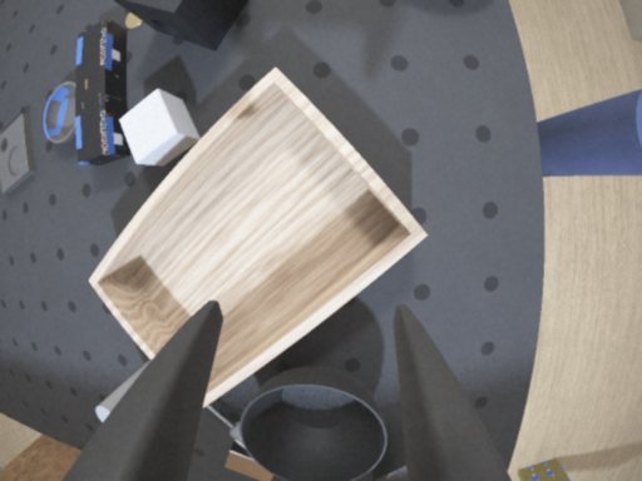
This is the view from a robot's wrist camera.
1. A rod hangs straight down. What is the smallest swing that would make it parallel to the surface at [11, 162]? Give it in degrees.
84°.
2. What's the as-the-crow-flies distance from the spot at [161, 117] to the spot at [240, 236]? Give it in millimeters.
108 millimeters.
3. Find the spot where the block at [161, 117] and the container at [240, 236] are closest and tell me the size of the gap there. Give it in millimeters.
23 millimeters.
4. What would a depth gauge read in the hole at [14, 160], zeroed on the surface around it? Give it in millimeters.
3 millimeters.
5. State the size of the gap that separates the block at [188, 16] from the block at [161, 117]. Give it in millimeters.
49 millimeters.
